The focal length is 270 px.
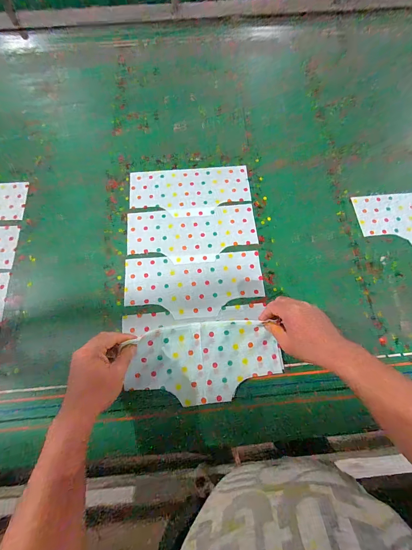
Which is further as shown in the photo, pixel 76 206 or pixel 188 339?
pixel 76 206

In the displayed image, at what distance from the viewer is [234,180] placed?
2.163 ft

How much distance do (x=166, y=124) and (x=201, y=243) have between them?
0.384 metres

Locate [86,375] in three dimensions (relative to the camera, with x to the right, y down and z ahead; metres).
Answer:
(-0.177, 0.150, 0.396)

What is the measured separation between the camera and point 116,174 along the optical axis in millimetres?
671

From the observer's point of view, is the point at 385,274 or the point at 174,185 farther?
the point at 174,185

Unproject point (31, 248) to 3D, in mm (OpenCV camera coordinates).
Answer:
(-389, -58, 591)

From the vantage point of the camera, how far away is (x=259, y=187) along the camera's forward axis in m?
0.653

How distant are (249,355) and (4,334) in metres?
0.487

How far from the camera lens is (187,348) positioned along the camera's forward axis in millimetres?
491

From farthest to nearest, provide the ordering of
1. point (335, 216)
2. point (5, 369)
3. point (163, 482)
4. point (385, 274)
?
point (335, 216), point (385, 274), point (5, 369), point (163, 482)

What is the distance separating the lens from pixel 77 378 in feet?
1.283

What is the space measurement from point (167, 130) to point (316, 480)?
80.0cm

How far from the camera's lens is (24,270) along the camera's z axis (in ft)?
1.890

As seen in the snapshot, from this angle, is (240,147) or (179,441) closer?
(179,441)

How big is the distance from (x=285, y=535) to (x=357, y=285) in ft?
1.487

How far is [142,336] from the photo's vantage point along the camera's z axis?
18.35 inches

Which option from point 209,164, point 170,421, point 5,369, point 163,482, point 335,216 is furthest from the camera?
point 209,164

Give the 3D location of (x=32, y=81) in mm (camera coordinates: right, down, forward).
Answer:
(-558, -621, 856)

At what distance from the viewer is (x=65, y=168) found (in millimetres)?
687

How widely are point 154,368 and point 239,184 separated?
46.2 centimetres

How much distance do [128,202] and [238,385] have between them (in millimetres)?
472

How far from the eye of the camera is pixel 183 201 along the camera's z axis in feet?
2.080
